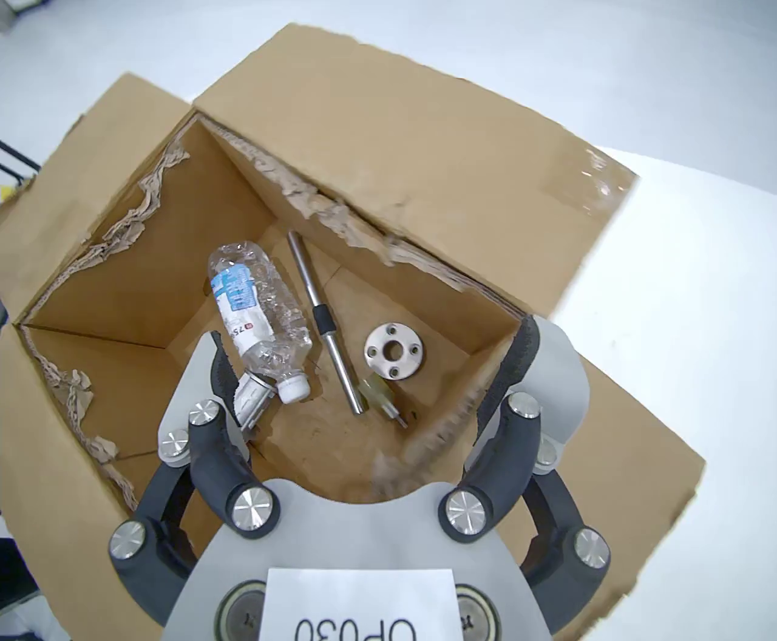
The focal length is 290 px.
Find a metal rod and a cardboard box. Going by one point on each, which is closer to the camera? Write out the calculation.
Metal rod: pixel (325, 326), depth ≈ 30.4 cm
Cardboard box: pixel (444, 210), depth ≈ 17.0 cm
Comparison: 17.0 < 30.4
Answer: cardboard box
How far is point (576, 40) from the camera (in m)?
1.09
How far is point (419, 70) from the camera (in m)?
0.20
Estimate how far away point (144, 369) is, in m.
0.29
